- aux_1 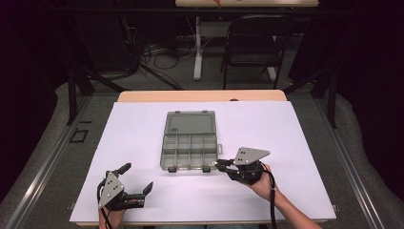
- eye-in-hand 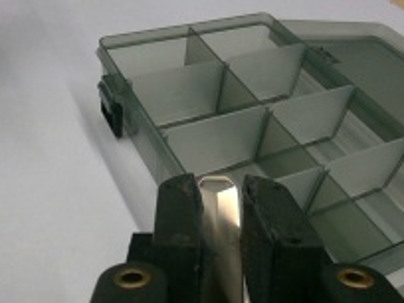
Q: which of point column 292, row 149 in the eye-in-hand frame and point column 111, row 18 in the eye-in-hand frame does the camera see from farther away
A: Point column 111, row 18 in the eye-in-hand frame.
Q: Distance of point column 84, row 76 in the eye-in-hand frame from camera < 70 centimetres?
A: Yes.
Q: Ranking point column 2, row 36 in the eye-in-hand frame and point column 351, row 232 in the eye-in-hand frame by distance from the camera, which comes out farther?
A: Point column 2, row 36 in the eye-in-hand frame.
